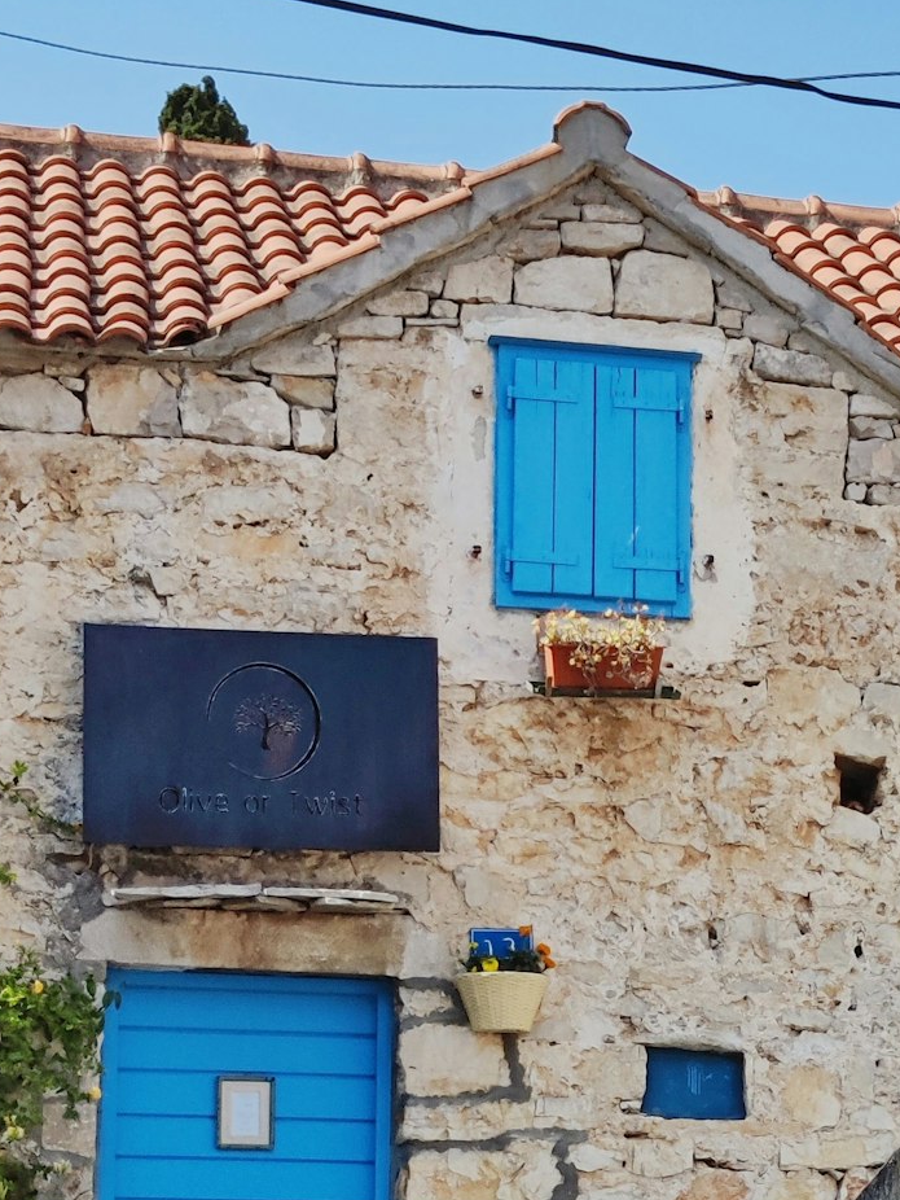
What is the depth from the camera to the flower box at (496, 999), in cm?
812.5
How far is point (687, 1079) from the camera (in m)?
8.40
